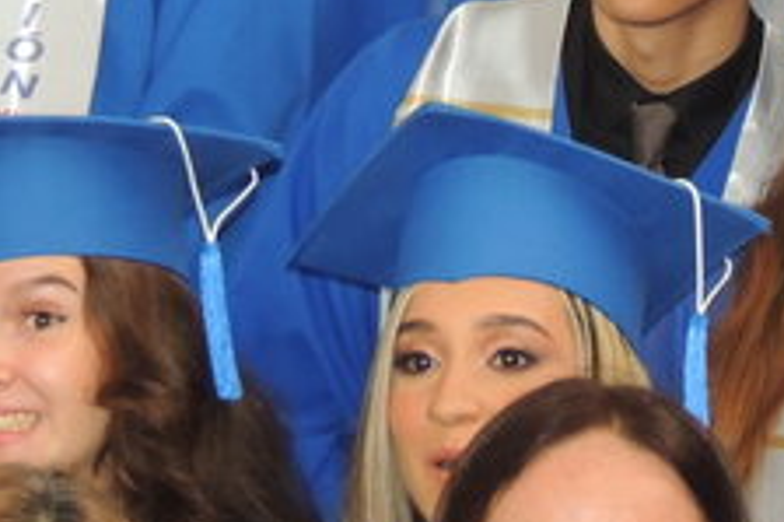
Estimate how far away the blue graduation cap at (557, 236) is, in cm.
488.5
